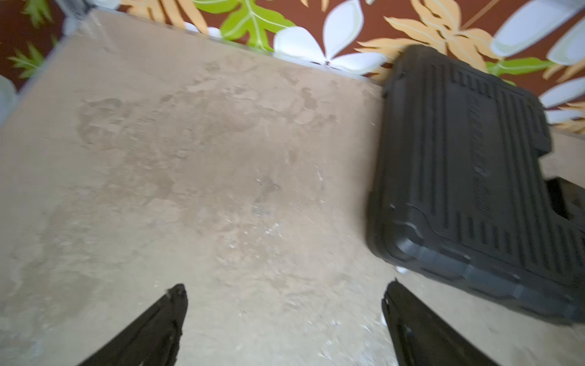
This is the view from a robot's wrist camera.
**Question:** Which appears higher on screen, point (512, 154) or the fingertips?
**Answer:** Point (512, 154).

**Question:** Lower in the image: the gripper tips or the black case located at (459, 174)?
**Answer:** The gripper tips.

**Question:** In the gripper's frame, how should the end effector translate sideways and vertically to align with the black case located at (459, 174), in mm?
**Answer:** 228 millimetres right and 32 millimetres down.

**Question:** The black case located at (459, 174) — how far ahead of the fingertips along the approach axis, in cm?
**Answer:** 18.8 centimetres.

